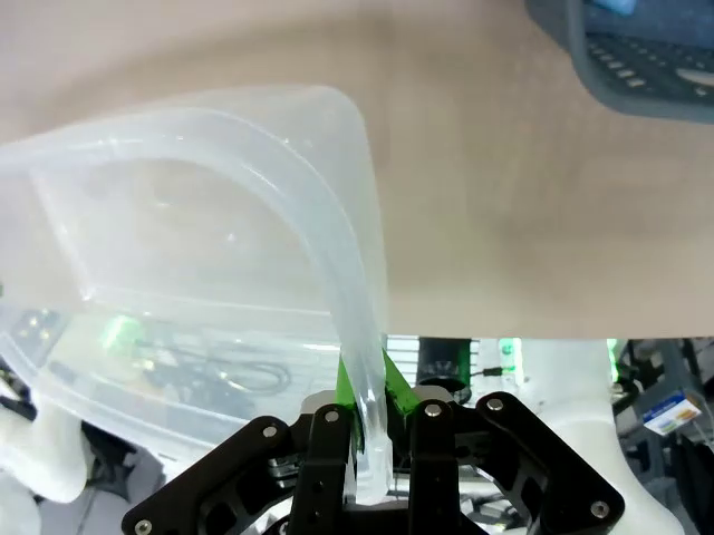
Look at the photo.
Along the viewing direction, how far away is the surface at (174, 19)? Roughly is fine. Tell me briefly.
It's about 22 cm away.
What's the depth to the surface at (696, 400)? Roughly is fine. Tell me briefly.
108 cm or so.
Estimate the distance between the camera and the surface at (456, 79). Roughly is fine. Tell me briefly.
Maybe 23 cm.
Looking at this photo, what's the depth of the surface at (433, 396)? Roughly is fine. Tell me briefly.
12 cm.
